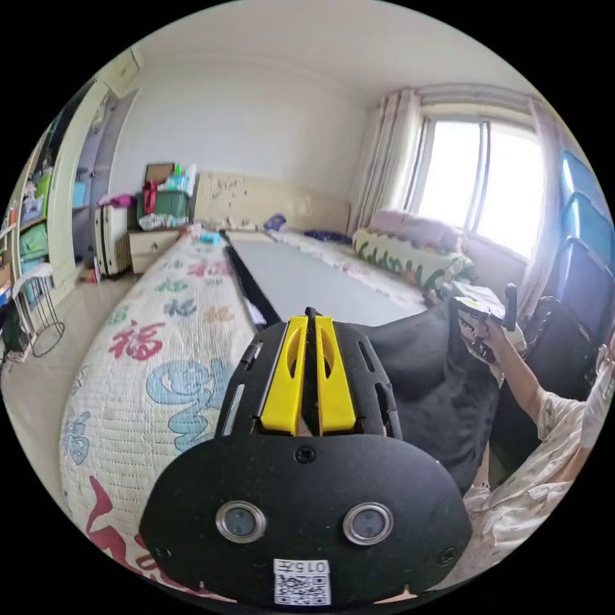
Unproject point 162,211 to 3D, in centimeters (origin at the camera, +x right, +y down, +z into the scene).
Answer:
(-266.9, -184.8, 226.5)

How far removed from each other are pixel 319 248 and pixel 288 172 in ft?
8.043

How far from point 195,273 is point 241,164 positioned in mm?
3599

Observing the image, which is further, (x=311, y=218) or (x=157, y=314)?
(x=311, y=218)

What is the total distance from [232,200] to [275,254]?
2603mm

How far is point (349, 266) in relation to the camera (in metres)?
2.009

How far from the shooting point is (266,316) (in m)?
0.754

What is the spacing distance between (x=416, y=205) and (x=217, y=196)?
4396 millimetres

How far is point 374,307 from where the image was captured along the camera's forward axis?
42.14 inches

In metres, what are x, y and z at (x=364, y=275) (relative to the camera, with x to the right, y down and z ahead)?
(0.550, -0.397, 1.780)

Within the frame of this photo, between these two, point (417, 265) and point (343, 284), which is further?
point (417, 265)

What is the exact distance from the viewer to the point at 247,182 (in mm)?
3175

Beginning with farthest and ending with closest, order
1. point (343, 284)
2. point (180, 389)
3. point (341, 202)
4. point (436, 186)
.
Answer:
1. point (341, 202)
2. point (436, 186)
3. point (343, 284)
4. point (180, 389)

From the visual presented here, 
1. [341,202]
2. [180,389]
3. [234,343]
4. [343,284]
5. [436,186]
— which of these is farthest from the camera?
[341,202]

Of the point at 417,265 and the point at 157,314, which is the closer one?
the point at 157,314

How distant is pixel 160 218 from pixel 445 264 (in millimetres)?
4316

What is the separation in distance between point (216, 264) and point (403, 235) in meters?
2.526

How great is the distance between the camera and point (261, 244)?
219.0 cm

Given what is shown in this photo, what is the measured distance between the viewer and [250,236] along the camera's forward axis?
8.640 feet

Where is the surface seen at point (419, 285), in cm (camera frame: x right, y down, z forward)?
(140.3, -37.6, 207.2)

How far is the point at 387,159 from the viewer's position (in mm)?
3011

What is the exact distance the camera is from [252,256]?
156.5 cm

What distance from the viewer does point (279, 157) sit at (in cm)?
316.6
